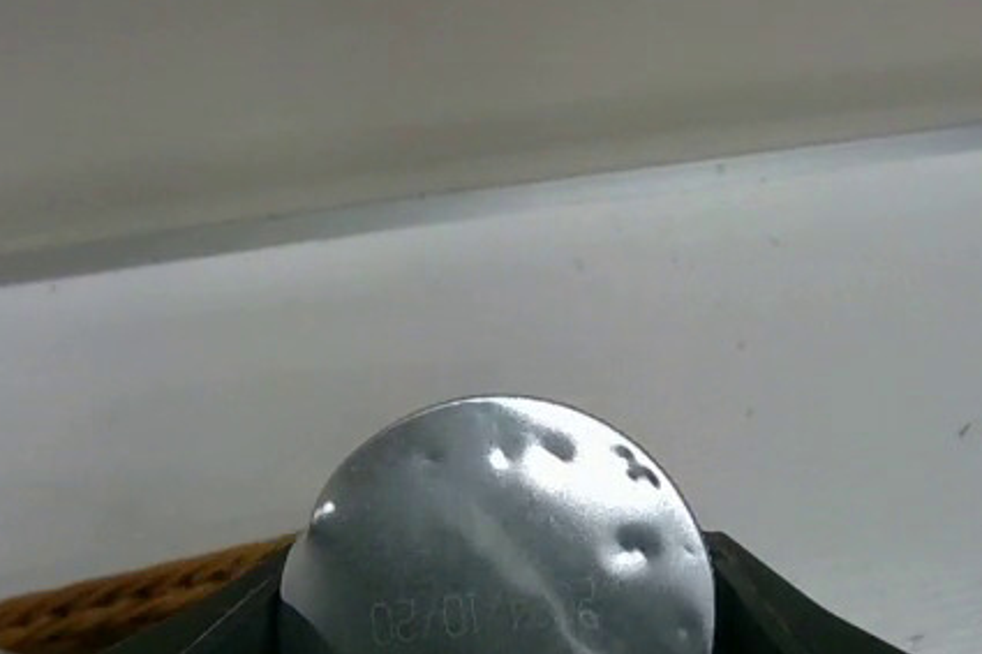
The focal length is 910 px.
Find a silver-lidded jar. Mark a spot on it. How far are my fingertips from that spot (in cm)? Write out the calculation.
Where the fingertips would meet: pixel (509, 558), depth ≈ 14.9 cm
Silver-lidded jar: pixel (497, 595), depth ≈ 11.7 cm
Ahead = object depth - fingertip depth = 11.7 - 14.9 = -3.2 cm
Right of the fingertips ≈ 0.0 cm
Down from the fingertips ≈ 0.1 cm
Distance = √(ahead² + right² + down²) = √((-3.2)² + 0.0² + 0.1²) = 3.2 cm
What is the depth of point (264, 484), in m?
0.38
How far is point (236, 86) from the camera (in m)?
0.38
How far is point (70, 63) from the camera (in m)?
0.36
